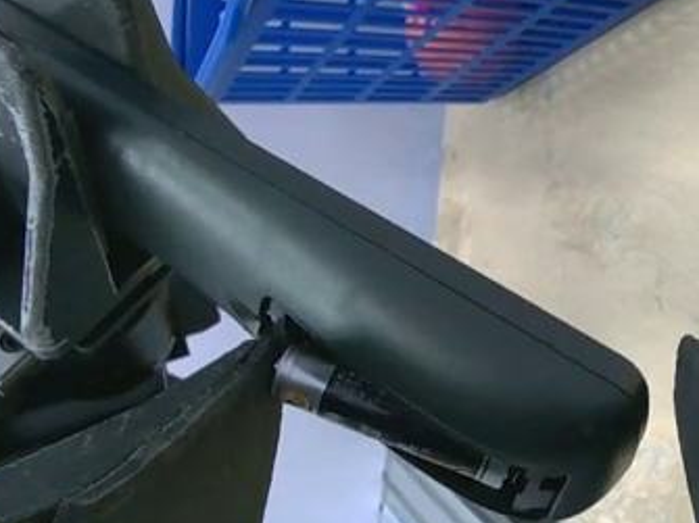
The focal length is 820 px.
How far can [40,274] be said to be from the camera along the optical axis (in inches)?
6.51

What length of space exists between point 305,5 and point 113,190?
0.23 meters

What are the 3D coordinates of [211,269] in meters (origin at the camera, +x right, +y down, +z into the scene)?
(-0.023, 0.001, 0.146)

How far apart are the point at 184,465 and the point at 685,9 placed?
352 millimetres

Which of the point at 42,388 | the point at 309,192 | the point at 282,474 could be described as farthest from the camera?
the point at 282,474

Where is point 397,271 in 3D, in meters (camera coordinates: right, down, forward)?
(0.008, 0.002, 0.126)

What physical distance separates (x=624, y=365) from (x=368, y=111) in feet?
1.79

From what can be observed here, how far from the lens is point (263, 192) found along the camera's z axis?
0.14 m

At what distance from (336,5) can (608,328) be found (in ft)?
0.70

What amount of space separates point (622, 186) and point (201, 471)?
0.35m

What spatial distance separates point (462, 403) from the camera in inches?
4.76

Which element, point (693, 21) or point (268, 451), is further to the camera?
point (693, 21)

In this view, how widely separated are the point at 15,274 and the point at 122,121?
0.06 m

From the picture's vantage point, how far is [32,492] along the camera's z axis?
0.284 feet

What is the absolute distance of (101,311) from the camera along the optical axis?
19.3cm

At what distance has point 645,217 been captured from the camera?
39.5cm

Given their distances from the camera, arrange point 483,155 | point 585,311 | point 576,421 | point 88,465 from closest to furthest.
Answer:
point 88,465 < point 576,421 < point 585,311 < point 483,155

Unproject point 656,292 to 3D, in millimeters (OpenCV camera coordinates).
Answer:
(150, 15, 386)

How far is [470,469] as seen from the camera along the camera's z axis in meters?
0.14

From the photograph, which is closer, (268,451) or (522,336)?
(522,336)

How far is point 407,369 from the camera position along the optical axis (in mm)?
125

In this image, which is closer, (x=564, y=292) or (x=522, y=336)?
(x=522, y=336)

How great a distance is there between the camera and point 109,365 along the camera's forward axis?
290 millimetres
